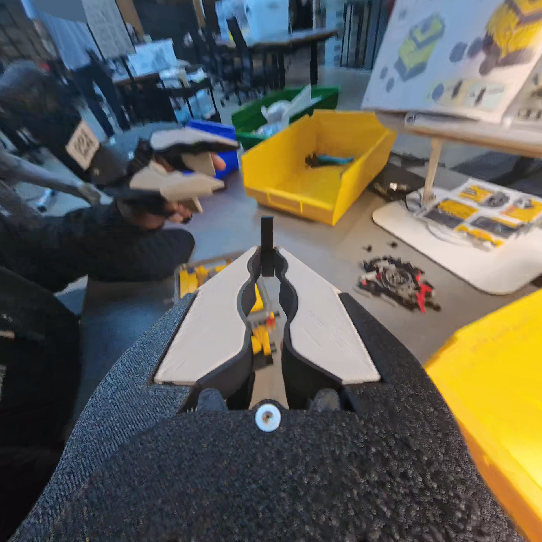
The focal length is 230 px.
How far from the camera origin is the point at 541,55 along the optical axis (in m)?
0.208

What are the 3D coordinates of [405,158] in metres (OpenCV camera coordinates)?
(0.320, -0.266, 0.540)

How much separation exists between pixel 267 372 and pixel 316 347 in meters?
0.214

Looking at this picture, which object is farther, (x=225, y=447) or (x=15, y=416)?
(x=15, y=416)

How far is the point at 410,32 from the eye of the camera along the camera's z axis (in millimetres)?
277

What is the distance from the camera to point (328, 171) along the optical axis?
0.553m

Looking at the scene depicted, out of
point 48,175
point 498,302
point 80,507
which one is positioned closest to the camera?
point 80,507

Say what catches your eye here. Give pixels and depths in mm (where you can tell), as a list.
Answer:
- grey table (316, 243): 396 mm
- narrow black plastic building beam (266, 246): 143 mm
- open yellow plastic bin (293, 187)

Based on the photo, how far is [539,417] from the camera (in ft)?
0.665

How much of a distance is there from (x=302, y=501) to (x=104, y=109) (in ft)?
13.193

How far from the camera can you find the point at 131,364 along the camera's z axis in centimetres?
6.7

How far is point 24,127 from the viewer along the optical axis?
19.0 cm

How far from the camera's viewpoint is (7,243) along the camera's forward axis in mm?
326

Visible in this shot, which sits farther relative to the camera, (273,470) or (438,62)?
(438,62)

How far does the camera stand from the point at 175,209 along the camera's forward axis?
25.1 cm

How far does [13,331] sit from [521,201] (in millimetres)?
745

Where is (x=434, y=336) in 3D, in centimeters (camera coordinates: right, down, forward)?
(19.0, 7.6, 26.4)

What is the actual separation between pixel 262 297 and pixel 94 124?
398.6cm
